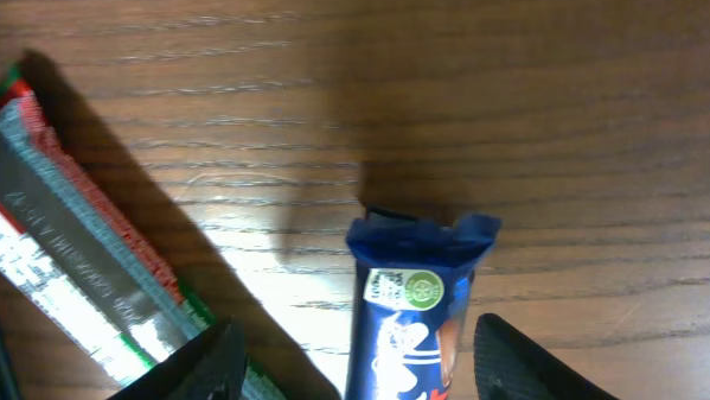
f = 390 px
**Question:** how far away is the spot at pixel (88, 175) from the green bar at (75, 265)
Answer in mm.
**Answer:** about 28mm

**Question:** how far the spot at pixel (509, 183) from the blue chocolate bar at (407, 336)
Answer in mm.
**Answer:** about 51mm

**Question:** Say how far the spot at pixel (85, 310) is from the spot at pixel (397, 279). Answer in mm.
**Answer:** about 82mm

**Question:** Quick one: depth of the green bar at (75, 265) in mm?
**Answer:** about 97mm

